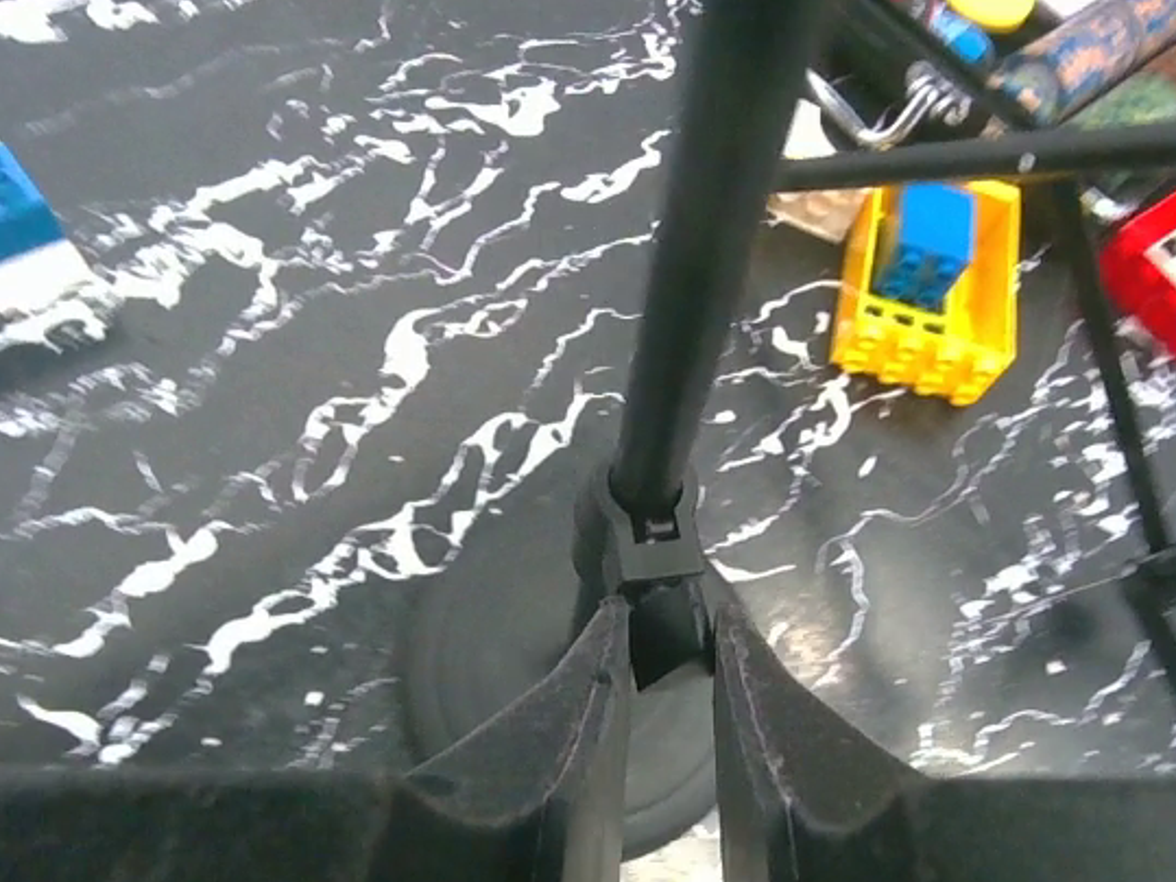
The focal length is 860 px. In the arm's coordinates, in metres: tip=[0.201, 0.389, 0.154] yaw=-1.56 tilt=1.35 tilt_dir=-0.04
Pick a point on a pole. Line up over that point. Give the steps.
Pole: at (756, 33)
Spot straight below the gripper: (673, 631)
Error right in the image ≈ -0.012 m (as if seen from straight overhead; perspective puts the point's pixel right of the landing spot)
Error up in the image ≈ 0.015 m
Image right, in the arm's axes = (cos(yaw), sin(yaw)) = (cos(-1.56), sin(-1.56)) = (0.011, -1.000)
Image up, in the arm's axes = (-sin(yaw), cos(yaw)) = (1.000, 0.011)
Move = error right · image right + error up · image up = -0.012 · (0.011, -1.000) + 0.015 · (1.000, 0.011) = (0.015, 0.012) m
Goal = tip + move = (0.201, 0.389) + (0.015, 0.012) = (0.216, 0.401) m
Distance to move = √(0.015² + 0.012²) = 0.019 m
Lined up before the move (within 0.02 m)? 0.019 < 0.02, so yes
